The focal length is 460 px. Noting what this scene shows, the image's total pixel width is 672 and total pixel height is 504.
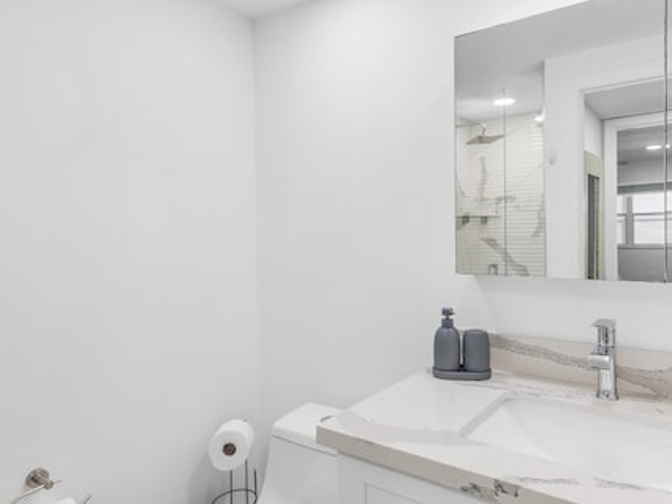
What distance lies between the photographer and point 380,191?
5.36ft

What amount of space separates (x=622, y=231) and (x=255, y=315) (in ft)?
4.85

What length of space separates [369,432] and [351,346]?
2.38 ft

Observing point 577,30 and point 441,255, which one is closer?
point 577,30

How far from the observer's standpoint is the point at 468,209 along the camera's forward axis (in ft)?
4.58

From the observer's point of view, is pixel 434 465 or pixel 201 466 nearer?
pixel 434 465

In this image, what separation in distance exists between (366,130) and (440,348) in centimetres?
81

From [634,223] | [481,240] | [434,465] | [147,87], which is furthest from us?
[147,87]

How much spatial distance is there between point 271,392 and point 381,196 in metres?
0.99

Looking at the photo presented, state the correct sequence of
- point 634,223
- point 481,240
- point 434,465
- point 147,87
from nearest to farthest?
point 434,465 → point 634,223 → point 481,240 → point 147,87

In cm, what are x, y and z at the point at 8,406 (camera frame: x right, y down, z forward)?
(-87, 42, 141)

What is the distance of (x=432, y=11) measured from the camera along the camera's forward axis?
4.80 ft

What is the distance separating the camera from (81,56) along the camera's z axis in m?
1.52

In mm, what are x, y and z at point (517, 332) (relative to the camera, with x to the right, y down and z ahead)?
(548, 241, 1339)

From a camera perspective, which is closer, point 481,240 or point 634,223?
point 634,223

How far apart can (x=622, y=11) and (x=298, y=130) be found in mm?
1191

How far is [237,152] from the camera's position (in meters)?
1.98

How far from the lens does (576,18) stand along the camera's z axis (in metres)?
1.14

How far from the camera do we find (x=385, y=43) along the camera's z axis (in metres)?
1.59

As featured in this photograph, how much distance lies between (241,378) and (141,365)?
0.44 m

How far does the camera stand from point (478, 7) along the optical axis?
53.4 inches

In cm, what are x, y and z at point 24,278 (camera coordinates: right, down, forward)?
(-86, 7, 143)

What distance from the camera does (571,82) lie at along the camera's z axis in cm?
116
